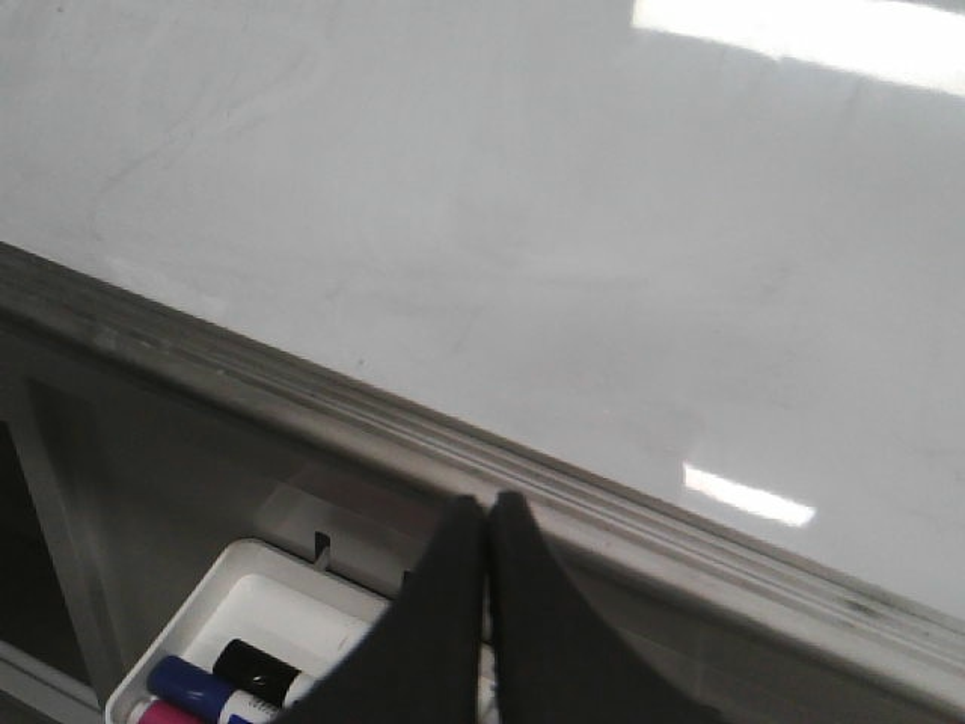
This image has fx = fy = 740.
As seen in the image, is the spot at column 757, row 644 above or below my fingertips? Below
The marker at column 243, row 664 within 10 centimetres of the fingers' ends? No
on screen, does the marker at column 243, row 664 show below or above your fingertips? Below
